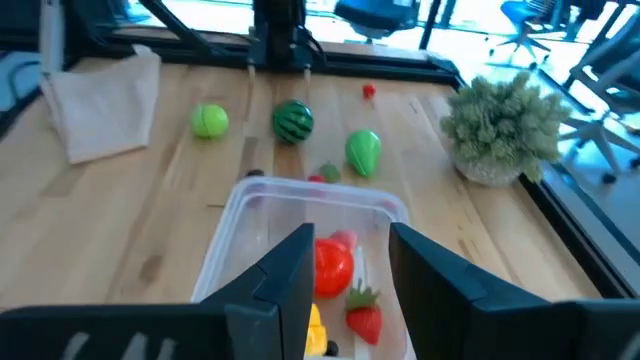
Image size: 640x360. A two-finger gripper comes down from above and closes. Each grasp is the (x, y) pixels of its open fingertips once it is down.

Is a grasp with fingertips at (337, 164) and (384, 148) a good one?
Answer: Yes

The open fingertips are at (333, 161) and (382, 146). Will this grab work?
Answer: Yes

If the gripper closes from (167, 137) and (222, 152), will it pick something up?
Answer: No

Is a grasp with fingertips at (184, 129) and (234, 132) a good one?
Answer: Yes

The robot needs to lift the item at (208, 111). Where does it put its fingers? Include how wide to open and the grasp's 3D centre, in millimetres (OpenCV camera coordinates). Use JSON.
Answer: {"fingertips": [[186, 121], [236, 135]], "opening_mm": 81, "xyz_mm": [-163, -76, 470]}

